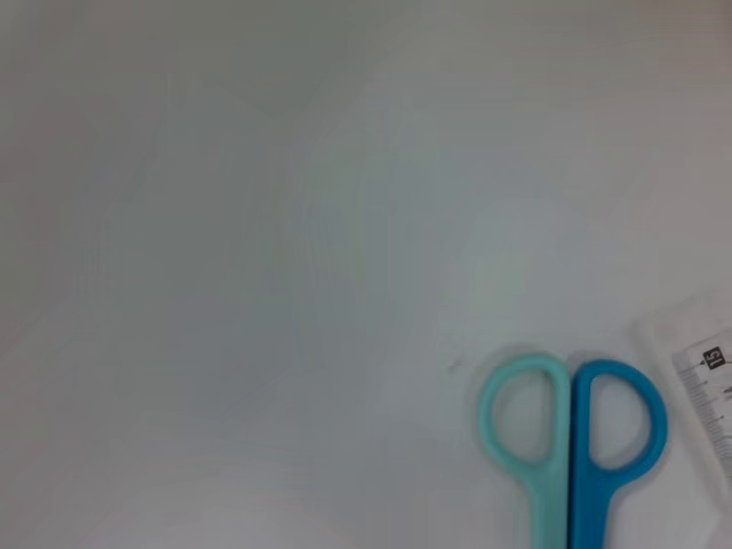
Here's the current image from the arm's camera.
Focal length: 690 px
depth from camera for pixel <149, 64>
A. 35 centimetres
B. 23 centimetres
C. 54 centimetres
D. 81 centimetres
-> B.
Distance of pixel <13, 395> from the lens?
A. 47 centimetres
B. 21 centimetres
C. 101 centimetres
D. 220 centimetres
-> B.
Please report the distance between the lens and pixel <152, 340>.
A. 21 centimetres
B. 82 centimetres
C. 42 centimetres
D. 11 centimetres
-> A.
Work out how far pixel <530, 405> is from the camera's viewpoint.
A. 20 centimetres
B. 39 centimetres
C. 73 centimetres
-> A.
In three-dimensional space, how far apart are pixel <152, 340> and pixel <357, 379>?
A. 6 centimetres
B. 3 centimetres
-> A.
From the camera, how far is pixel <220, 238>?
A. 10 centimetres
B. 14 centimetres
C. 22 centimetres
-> C.
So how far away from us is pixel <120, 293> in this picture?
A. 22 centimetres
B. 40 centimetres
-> A.
